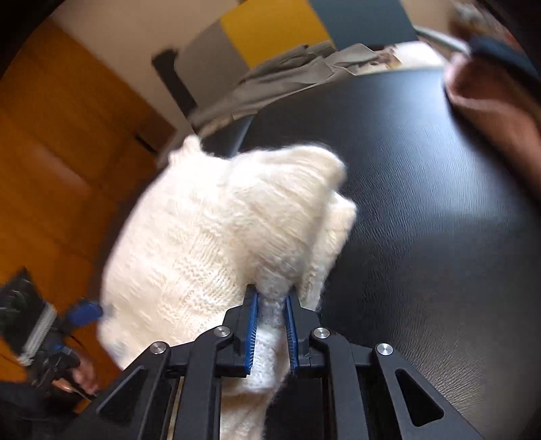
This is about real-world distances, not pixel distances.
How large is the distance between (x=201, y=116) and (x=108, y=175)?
680 millimetres

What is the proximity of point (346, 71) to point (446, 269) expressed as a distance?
597 millimetres

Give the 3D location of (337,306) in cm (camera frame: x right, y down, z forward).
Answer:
(4.7, 4.9, 13.5)

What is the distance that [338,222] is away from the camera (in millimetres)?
150

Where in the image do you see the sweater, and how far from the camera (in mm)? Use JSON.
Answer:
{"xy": [216, 230], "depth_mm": 131}

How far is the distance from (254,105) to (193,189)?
0.633 m

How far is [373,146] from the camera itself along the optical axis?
0.183 metres

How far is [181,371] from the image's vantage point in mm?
60

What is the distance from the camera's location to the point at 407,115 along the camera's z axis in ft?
0.577

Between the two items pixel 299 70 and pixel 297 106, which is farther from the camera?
pixel 299 70

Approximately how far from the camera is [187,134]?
867mm

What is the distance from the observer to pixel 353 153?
19.4 centimetres

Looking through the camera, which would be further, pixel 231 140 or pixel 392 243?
pixel 231 140

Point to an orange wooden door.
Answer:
(61,152)

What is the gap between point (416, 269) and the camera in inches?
4.53

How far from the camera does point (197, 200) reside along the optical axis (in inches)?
6.13

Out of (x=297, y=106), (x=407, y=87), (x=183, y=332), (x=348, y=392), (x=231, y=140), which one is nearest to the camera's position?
(x=348, y=392)

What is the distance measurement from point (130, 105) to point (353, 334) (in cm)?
171.6

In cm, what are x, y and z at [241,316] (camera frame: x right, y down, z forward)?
(-1.3, 3.6, 8.7)
